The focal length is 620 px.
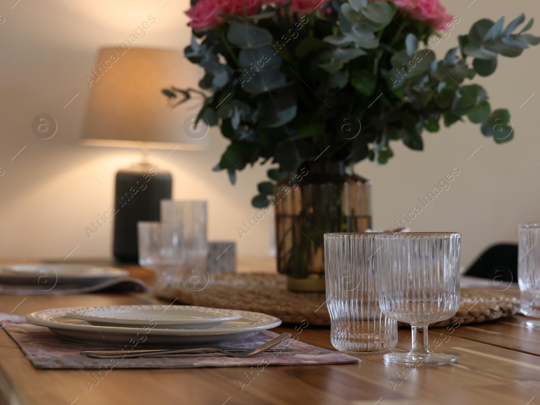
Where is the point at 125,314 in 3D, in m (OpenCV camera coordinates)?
(-0.17, 0.13, 0.71)

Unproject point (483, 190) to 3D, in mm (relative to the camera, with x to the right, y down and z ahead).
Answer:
(1026, -57, 2961)

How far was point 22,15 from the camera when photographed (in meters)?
2.17

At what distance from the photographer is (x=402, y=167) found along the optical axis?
2.82 meters

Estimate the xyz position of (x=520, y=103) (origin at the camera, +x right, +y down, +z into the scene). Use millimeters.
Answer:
(1222, -483, 3006)

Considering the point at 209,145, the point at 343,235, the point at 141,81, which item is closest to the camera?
the point at 343,235

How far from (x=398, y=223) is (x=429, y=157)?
0.34 m

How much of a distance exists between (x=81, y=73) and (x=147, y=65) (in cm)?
40

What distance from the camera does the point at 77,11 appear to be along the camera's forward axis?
7.36ft

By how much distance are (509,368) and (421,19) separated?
0.59 metres

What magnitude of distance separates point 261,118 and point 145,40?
5.04 feet

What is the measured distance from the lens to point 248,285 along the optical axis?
3.67 feet

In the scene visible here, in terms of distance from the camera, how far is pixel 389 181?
2.79m

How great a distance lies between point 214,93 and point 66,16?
146cm

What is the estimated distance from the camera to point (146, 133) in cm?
196

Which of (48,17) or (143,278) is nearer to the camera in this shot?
(143,278)

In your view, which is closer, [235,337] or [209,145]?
[235,337]

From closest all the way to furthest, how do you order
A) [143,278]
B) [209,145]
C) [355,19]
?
[355,19] < [143,278] < [209,145]

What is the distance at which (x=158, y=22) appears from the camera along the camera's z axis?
92.6 inches

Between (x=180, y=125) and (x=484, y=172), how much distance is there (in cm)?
163

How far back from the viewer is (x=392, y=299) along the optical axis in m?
0.55

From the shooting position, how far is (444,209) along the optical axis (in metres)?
2.90

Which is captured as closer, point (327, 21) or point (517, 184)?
point (327, 21)
